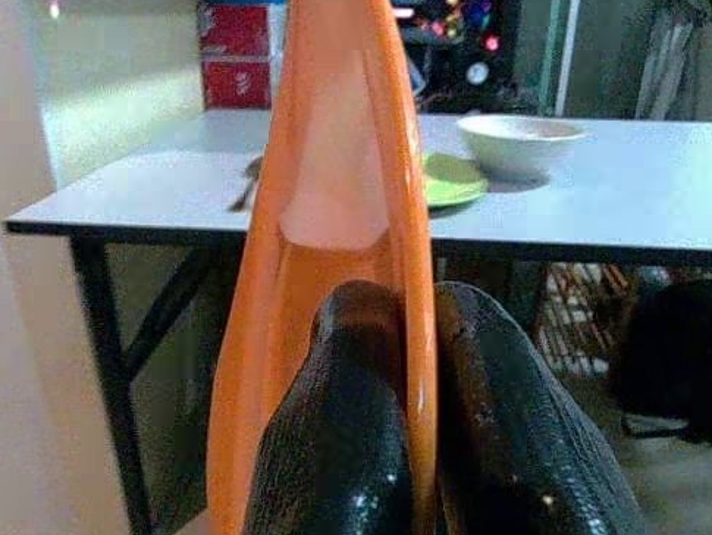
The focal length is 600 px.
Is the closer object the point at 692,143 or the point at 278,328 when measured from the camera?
the point at 278,328

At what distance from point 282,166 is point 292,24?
4.6cm

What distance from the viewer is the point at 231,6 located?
1.170 metres

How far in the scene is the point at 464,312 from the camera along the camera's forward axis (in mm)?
78

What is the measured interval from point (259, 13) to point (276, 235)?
3.595 feet

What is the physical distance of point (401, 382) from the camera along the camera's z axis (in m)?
0.069

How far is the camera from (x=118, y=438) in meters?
0.767

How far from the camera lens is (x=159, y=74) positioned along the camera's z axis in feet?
3.375

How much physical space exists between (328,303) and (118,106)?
924 mm

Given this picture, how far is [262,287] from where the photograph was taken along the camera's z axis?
215 millimetres

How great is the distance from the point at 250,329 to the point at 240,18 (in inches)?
43.49

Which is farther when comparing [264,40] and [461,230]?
[264,40]

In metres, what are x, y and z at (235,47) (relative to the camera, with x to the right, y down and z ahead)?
(-0.245, -0.446, 1.198)

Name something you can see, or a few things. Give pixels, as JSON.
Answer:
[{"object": "plate", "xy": [341, 174]}]

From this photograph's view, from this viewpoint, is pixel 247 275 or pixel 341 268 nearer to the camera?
pixel 341 268

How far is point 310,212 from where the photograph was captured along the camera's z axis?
0.604 ft

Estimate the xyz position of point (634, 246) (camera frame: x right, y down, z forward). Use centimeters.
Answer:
(26.1, -2.0, 55.1)

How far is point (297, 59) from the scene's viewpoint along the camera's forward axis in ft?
0.569
